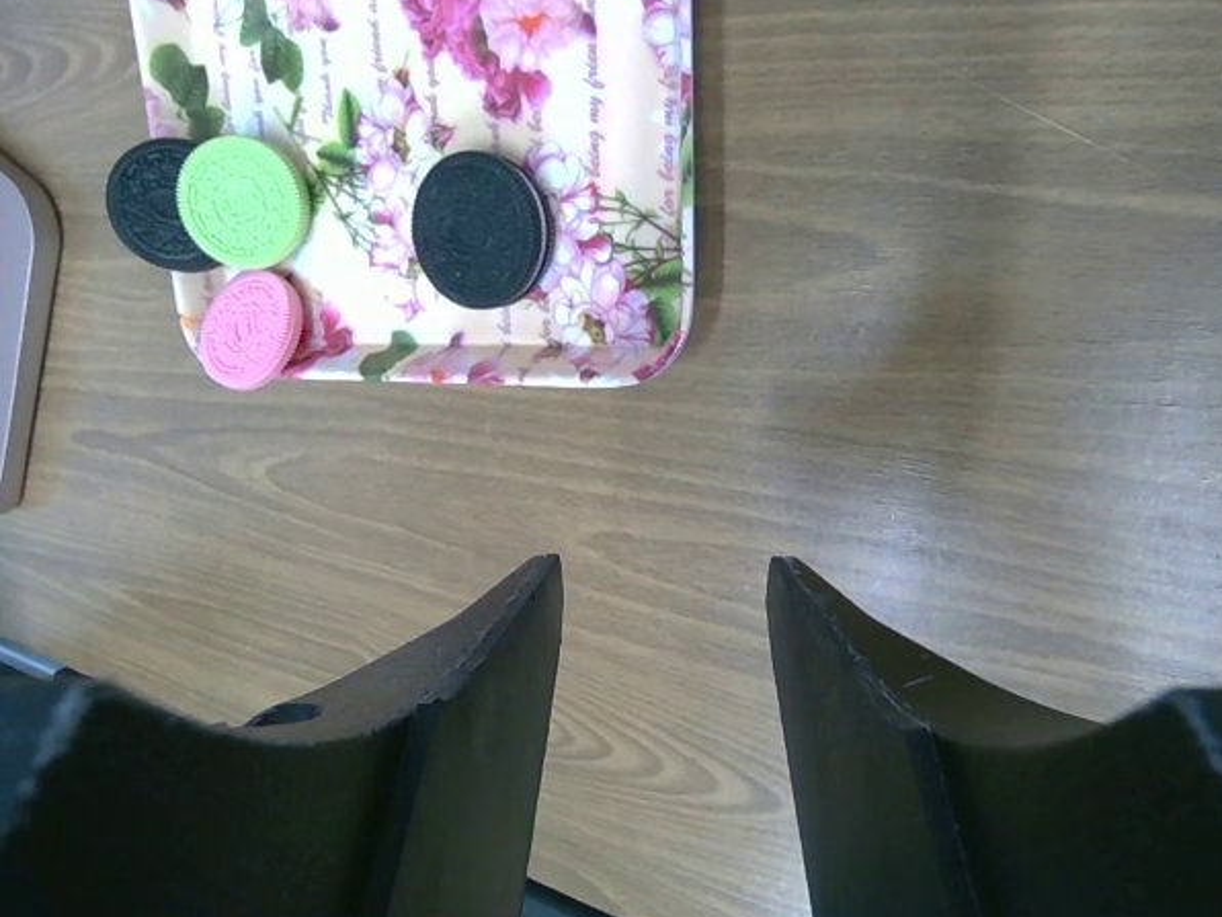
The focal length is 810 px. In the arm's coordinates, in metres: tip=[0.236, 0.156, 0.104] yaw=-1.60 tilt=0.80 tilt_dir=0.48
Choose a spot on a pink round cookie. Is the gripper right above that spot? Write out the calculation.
Pink round cookie: at (253, 325)
Where the gripper would land: (803, 464)
Gap right in the picture ≈ -0.196 m
Gap up in the picture ≈ 0.038 m
Picture right, in the arm's axes = (cos(yaw), sin(yaw)) = (cos(-1.60), sin(-1.60)) = (-0.029, -1.000)
Picture up, in the arm's axes = (-sin(yaw), cos(yaw)) = (1.000, -0.029)
Move = gap right × picture right + gap up × picture up = -0.196 × (-0.029, -1.000) + 0.038 × (1.000, -0.029) = (0.044, 0.195) m
New position = tip + move = (0.236, 0.156) + (0.044, 0.195) = (0.280, 0.351) m
Distance to move = √(0.044² + 0.195²) = 0.200 m
Lined up (within 0.02 m)? 0.200 ≥ 0.02, so no
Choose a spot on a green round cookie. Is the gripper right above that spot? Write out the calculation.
Green round cookie: at (242, 202)
Where the gripper would land: (803, 464)
Gap right in the picture ≈ -0.193 m
Gap up in the picture ≈ 0.080 m
Picture right, in the arm's axes = (cos(yaw), sin(yaw)) = (cos(-1.60), sin(-1.60)) = (-0.029, -1.000)
Picture up, in the arm's axes = (-sin(yaw), cos(yaw)) = (1.000, -0.029)
Move = gap right × picture right + gap up × picture up = -0.193 × (-0.029, -1.000) + 0.080 × (1.000, -0.029) = (0.086, 0.191) m
New position = tip + move = (0.236, 0.156) + (0.086, 0.191) = (0.322, 0.347) m
Distance to move = √(0.086² + 0.191²) = 0.209 m
Lined up (within 0.02 m)? 0.209 ≥ 0.02, so no
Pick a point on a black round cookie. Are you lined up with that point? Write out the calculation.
Black round cookie: at (480, 222)
Where the gripper would land: (803, 464)
Gap right in the picture ≈ -0.094 m
Gap up in the picture ≈ 0.069 m
Picture right, in the arm's axes = (cos(yaw), sin(yaw)) = (cos(-1.60), sin(-1.60)) = (-0.029, -1.000)
Picture up, in the arm's axes = (-sin(yaw), cos(yaw)) = (1.000, -0.029)
Move = gap right × picture right + gap up × picture up = -0.094 × (-0.029, -1.000) + 0.069 × (1.000, -0.029) = (0.072, 0.092) m
New position = tip + move = (0.236, 0.156) + (0.072, 0.092) = (0.308, 0.248) m
Distance to move = √(0.072² + 0.092²) = 0.117 m
Lined up (within 0.02 m)? 0.117 ≥ 0.02, so no
